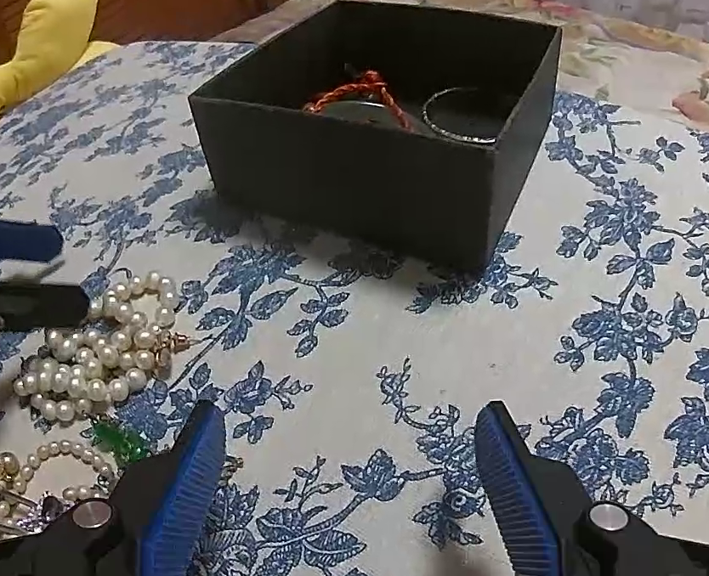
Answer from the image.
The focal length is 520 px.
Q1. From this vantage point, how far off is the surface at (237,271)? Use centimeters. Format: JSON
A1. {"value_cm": 21.1}

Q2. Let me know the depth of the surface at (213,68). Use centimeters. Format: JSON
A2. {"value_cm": 35.9}

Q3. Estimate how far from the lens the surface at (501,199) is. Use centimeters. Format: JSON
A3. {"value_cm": 18.4}

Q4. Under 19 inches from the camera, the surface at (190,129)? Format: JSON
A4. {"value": true}

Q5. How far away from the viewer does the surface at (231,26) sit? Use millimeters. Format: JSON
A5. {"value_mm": 1206}

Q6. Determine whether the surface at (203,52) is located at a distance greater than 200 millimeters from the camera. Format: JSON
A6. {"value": true}

